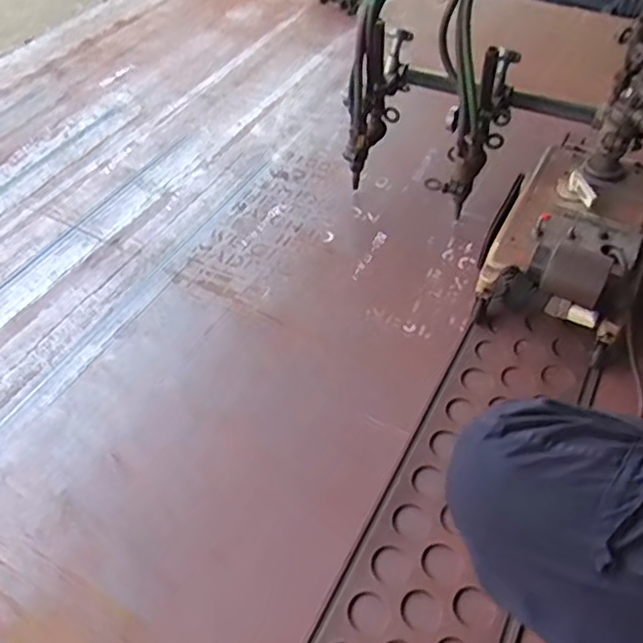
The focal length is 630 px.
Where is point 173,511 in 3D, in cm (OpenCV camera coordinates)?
(-18.2, 23.5, 78.2)

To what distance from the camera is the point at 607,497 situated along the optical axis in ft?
1.483

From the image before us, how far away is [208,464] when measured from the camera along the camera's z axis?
2.740ft

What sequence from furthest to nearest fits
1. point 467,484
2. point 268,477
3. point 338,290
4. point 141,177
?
1. point 141,177
2. point 338,290
3. point 268,477
4. point 467,484

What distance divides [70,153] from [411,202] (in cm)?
71.1

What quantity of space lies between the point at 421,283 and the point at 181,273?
1.313ft

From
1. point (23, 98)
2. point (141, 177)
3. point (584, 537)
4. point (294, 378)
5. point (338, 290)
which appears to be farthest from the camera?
point (23, 98)

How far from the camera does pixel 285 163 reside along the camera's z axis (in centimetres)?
129.3

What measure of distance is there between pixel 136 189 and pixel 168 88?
1.248 feet

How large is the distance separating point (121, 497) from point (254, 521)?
16.9 cm

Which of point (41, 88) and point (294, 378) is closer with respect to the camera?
point (294, 378)

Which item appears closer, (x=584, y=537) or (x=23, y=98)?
(x=584, y=537)

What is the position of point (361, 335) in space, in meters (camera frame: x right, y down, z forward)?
(0.062, 0.022, 0.966)

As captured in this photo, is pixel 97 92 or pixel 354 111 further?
pixel 97 92

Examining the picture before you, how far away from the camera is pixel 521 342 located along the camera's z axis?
3.072 feet

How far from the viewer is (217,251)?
1102mm

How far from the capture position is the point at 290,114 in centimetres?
141.8

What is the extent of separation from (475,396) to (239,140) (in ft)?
2.538

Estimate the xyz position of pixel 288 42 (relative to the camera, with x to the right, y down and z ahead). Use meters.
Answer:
(-0.086, -0.733, 1.660)

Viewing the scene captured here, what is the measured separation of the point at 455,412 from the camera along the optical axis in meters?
0.879

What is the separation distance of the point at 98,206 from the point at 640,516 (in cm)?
105.2

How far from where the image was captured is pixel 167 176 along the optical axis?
1.245 m

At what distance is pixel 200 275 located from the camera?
1.061m
